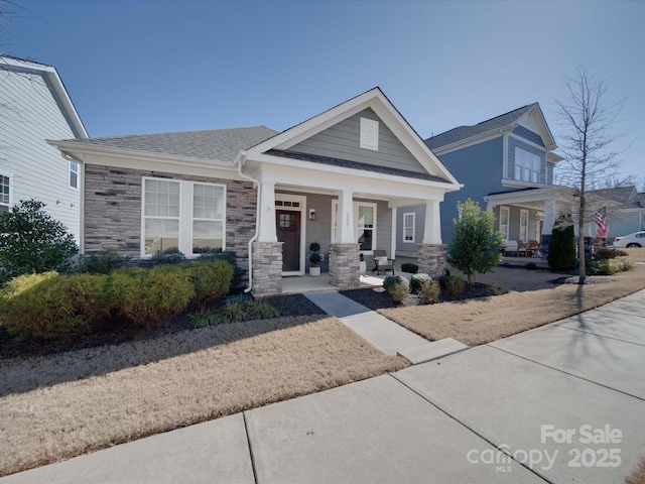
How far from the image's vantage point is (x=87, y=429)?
94.2 inches

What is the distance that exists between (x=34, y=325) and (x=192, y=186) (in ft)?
15.3

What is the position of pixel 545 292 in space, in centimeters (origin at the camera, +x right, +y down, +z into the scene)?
(661, 151, 787)

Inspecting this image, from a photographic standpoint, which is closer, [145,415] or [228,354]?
[145,415]

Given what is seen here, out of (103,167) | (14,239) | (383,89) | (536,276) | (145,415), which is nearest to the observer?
(145,415)

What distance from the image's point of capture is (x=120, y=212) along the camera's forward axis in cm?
703

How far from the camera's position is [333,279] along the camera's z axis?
8141 mm

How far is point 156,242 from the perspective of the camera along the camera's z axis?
7406 mm

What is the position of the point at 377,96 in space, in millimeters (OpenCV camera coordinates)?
(1747, -4633, 8461)

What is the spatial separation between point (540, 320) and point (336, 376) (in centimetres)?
467

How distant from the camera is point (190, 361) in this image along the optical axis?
3684mm

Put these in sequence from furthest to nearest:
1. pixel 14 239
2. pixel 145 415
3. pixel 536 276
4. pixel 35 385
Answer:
pixel 536 276 > pixel 14 239 > pixel 35 385 > pixel 145 415

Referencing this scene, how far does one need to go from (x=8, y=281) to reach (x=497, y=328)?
28.6ft

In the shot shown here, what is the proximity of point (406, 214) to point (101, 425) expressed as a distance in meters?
16.9

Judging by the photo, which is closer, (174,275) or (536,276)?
(174,275)

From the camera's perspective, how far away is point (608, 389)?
3.04m

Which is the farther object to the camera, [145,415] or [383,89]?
[383,89]

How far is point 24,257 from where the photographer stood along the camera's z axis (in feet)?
17.2

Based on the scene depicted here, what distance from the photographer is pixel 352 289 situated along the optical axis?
7.75 metres

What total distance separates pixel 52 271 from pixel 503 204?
1854 centimetres

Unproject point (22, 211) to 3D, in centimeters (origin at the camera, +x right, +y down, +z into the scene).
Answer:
(-623, -64, 553)

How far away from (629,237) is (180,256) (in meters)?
34.0

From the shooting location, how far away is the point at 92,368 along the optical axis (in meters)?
3.51
